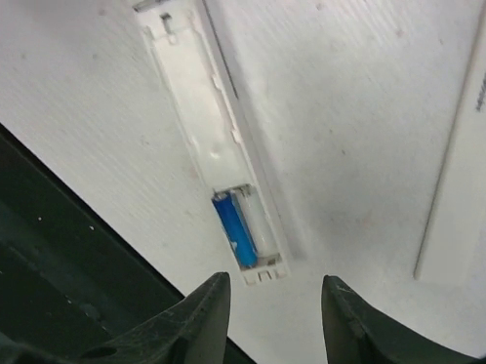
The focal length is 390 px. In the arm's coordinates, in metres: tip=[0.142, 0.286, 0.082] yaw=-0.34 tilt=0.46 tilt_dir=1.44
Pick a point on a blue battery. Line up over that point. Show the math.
Blue battery: pixel (241, 243)
Spot straight below the gripper: (290, 208)
Offset right in the picture ≈ -0.026 m
Offset up in the picture ≈ -0.013 m
Picture right, in the arm's axes = (cos(yaw), sin(yaw)) = (cos(-0.34), sin(-0.34)) = (0.943, -0.333)
Picture up, in the arm's axes = (-sin(yaw), cos(yaw)) = (0.333, 0.943)
Move = offset right × picture right + offset up × picture up = -0.026 × (0.943, -0.333) + (-0.013) × (0.333, 0.943) = (-0.029, -0.004) m
Goal = tip + move = (0.142, 0.286) + (-0.029, -0.004) = (0.113, 0.282) m
Distance to move = √((-0.029)² + (-0.004)²) = 0.029 m
Lined up to begin with (within 0.02 m)? 0.029 ≥ 0.02, so no
